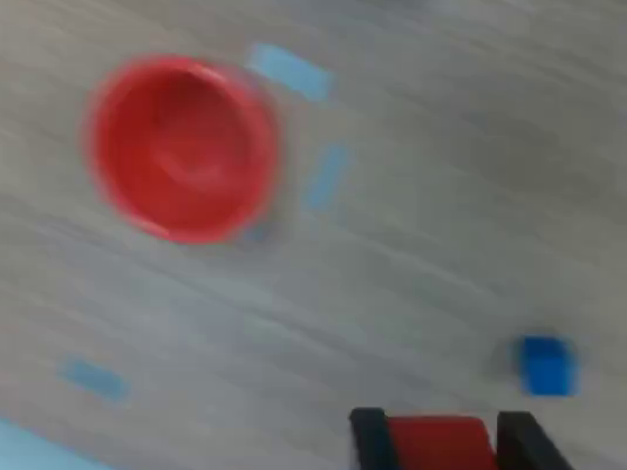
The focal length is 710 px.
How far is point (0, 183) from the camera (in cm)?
46.2
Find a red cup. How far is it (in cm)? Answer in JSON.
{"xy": [184, 143], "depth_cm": 42.7}
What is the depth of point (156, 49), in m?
0.419
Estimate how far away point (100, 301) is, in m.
0.478
